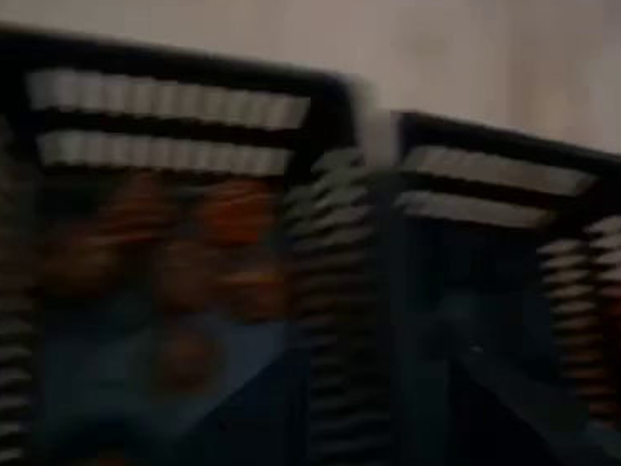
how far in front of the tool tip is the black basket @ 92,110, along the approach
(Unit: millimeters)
80 mm
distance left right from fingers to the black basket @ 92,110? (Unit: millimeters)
left 89 mm
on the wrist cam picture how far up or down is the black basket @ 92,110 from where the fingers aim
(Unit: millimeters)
up 49 mm
